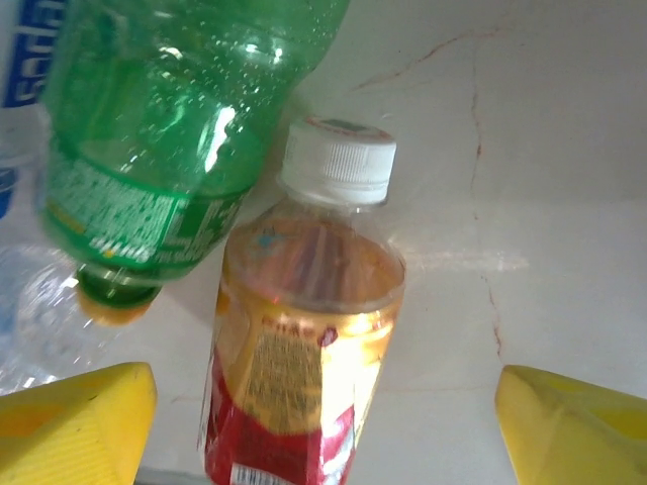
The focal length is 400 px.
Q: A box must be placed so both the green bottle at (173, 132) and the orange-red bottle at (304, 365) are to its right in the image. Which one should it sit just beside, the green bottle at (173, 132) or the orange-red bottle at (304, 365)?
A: The green bottle
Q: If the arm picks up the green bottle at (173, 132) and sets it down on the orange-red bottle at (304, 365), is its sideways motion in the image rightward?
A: Yes
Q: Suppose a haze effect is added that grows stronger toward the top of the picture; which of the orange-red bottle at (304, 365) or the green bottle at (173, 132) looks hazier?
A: The green bottle
